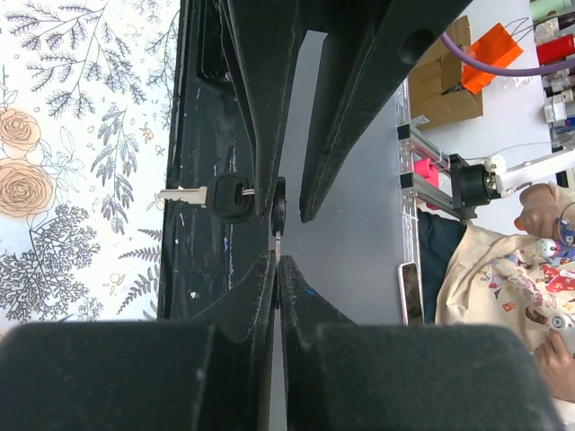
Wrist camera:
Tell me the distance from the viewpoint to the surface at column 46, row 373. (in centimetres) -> 3.2 centimeters
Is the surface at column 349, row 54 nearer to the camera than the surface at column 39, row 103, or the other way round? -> The surface at column 349, row 54
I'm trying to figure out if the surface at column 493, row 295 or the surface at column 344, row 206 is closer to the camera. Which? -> The surface at column 344, row 206
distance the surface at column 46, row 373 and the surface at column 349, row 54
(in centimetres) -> 10.2 centimeters
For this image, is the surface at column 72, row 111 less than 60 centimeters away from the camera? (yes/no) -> Yes
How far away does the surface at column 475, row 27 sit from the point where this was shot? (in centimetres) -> 214.2 centimeters
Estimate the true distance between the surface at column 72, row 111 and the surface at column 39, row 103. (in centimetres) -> 2.2 centimeters
